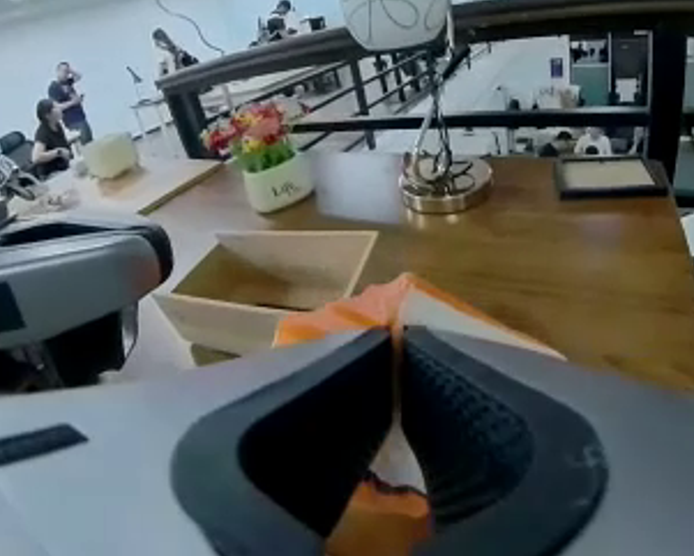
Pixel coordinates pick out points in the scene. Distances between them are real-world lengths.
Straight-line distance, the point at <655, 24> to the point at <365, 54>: 566 mm.
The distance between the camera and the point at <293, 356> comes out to 101 mm.
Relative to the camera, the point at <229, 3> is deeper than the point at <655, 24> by 4185 mm.
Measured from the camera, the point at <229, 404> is 72 mm away.
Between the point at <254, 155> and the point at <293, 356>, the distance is 548 mm.
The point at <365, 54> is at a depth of 634 mm.
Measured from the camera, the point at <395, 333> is 116 mm away.
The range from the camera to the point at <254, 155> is 578 mm.
